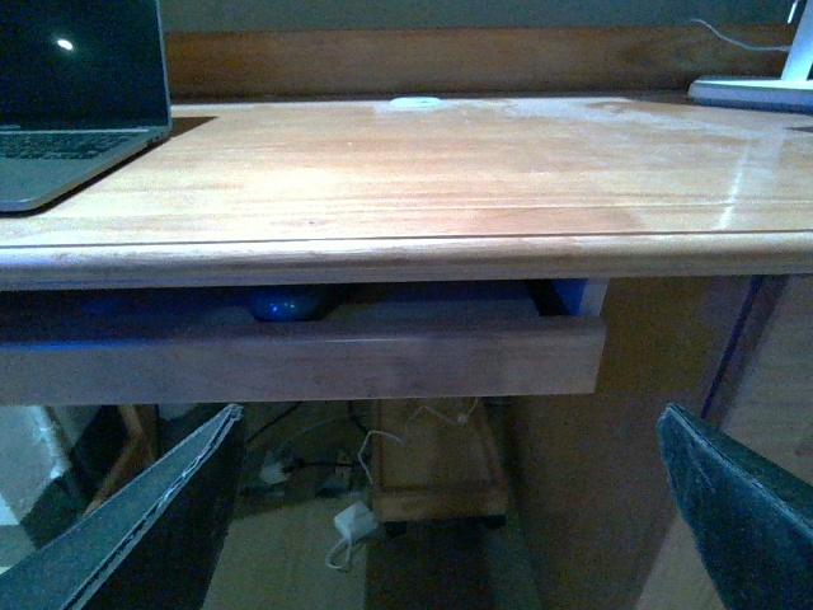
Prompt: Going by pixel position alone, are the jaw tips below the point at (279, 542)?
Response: No.

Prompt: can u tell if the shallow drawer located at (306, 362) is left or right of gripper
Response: Looks like left.

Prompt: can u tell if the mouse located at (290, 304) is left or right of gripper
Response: Looks like left.

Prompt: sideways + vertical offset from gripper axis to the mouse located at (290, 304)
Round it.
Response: To line the gripper up with the mouse located at (290, 304) in its own frame, it should move 3 in to the left and 3 in down.

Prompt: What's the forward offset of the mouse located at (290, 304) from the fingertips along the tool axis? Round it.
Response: Roughly 7 in.

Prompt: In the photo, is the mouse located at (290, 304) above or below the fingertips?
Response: The mouse located at (290, 304) appears above the fingertips in the photo.

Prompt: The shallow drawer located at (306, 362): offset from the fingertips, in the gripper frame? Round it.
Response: Go 3 in to the left, 4 in down and 7 in forward.

